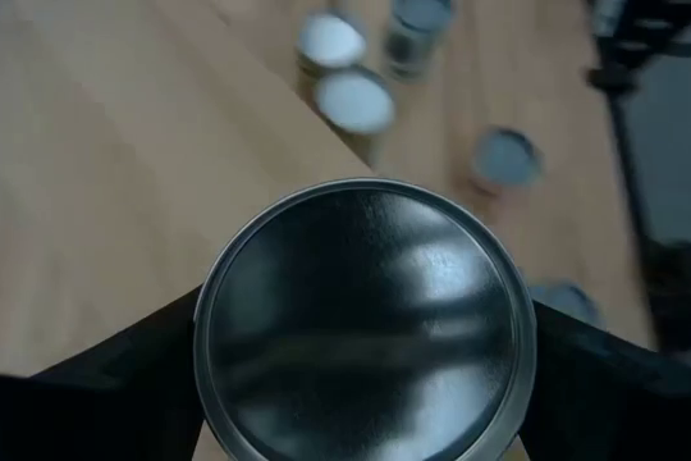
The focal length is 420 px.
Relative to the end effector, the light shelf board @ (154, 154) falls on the left.
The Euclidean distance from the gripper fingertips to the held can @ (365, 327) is 2.6 cm.
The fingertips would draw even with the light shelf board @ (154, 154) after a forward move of 18.6 cm.
